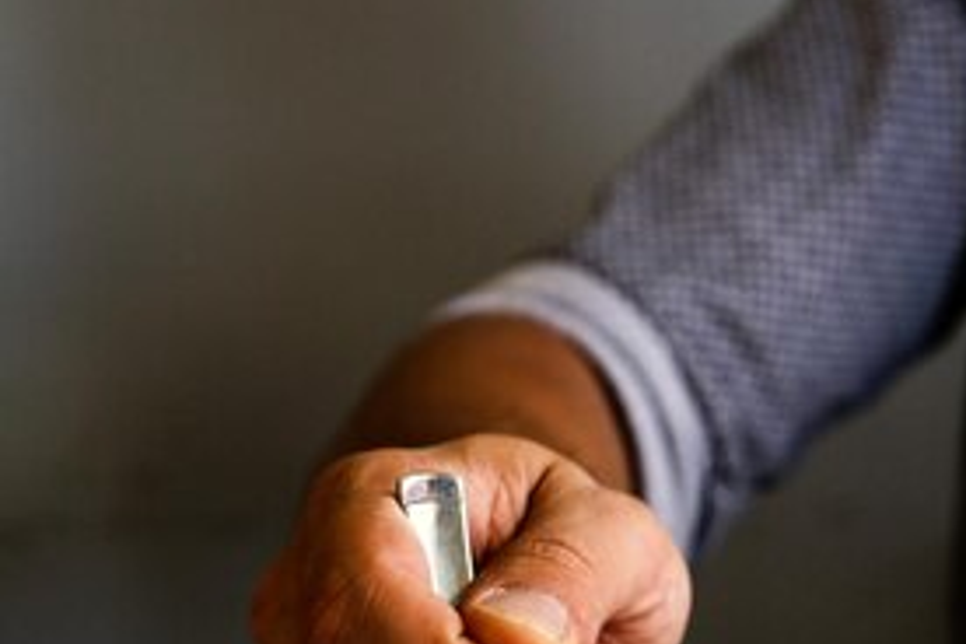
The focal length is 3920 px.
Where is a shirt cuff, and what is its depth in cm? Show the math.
Position in the image: (621, 369)
Opposite edges: (523, 264), (705, 512)
Apparent size = sqrt((705 - 523)^2 + (512 - 264)^2) = 308 px
Real size ≈ 8.7 cm
Depth = focal length * real size / apparent size = 3920 * 8.7 / 308 = 110.7 cm
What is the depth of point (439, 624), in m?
0.736
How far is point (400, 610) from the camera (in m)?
0.739
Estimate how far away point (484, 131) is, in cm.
150.3
